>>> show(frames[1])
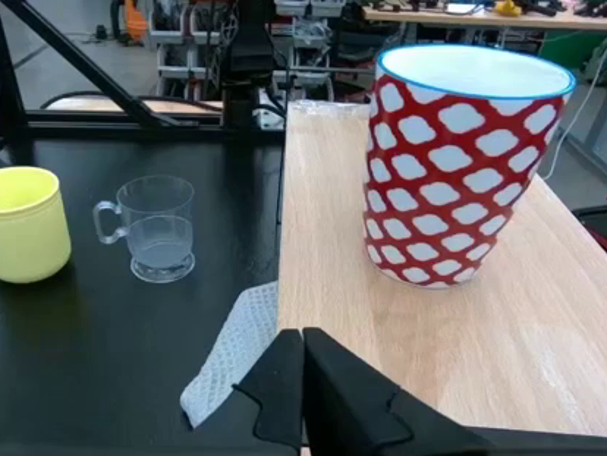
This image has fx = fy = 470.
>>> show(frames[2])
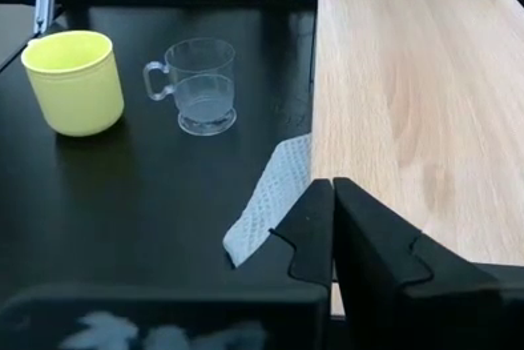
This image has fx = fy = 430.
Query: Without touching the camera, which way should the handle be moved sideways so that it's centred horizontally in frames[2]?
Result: right
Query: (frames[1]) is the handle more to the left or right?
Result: left
